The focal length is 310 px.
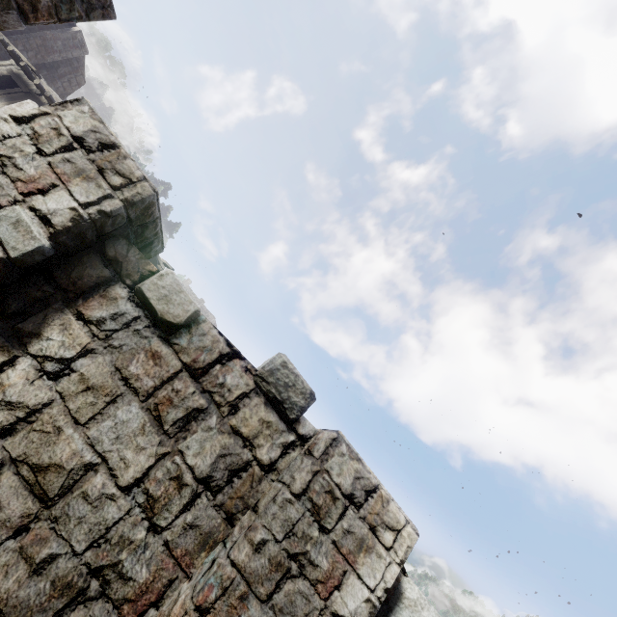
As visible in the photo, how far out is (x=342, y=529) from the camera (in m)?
2.74

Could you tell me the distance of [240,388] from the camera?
3.18m

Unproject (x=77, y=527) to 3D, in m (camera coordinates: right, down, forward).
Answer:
(-1.82, 1.72, 2.43)

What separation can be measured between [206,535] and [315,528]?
3.14 feet

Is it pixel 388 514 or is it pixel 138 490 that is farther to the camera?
pixel 388 514

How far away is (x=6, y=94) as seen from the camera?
12945 millimetres

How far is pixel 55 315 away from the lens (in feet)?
9.23

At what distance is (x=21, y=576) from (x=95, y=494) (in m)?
0.62

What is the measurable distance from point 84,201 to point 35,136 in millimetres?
784

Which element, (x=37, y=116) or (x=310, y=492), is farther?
(x=37, y=116)

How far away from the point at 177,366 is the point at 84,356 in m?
0.80

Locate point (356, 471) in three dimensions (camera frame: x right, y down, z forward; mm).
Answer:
(455, 1557, 2939)

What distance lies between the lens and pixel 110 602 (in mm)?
2359

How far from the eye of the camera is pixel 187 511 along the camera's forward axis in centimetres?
271

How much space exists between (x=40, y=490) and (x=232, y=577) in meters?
1.65

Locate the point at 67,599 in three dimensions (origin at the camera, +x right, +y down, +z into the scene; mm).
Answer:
(-1787, 2151, 2283)

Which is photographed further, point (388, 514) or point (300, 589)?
point (388, 514)

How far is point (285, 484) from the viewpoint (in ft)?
9.13

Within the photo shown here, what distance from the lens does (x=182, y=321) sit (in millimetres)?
3139

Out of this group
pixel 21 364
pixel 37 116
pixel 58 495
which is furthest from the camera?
pixel 37 116

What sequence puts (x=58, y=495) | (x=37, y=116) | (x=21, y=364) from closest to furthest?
(x=58, y=495), (x=21, y=364), (x=37, y=116)

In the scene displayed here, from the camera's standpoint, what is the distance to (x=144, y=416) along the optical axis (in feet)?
9.22

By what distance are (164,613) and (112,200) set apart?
3.50m
